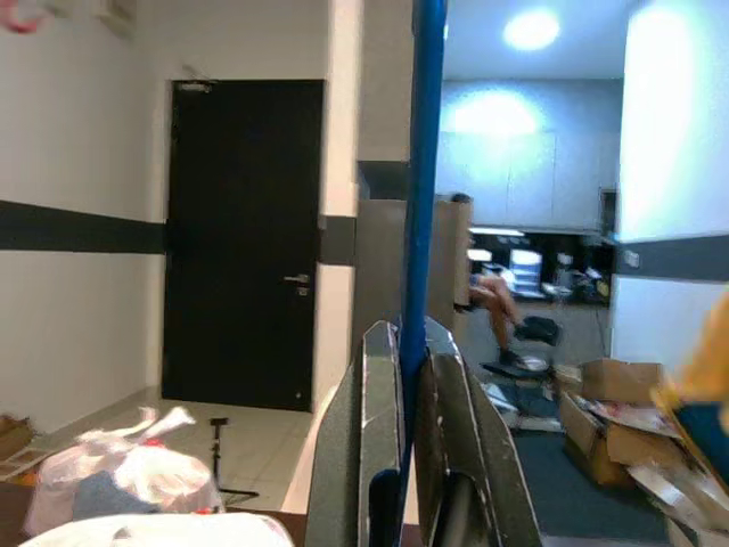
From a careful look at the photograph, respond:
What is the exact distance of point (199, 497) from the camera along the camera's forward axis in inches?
22.61

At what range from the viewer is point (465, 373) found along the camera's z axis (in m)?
0.083

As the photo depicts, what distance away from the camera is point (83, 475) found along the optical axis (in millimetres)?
521

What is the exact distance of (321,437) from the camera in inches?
2.90

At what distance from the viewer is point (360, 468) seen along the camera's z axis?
6.7 cm

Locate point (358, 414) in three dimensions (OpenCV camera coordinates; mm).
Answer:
(-1, 23, 76)

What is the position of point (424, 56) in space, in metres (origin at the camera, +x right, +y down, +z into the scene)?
(0.009, -0.035, 0.075)

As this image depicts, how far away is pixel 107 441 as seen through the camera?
22.65 inches

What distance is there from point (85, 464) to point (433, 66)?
61.7cm

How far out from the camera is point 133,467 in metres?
0.563

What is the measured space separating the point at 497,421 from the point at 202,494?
2.015 feet

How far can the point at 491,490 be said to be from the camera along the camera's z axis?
0.065 metres

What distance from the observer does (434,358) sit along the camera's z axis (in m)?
0.085

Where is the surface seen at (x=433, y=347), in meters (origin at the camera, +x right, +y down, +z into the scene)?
(0.013, 0.014, 0.088)
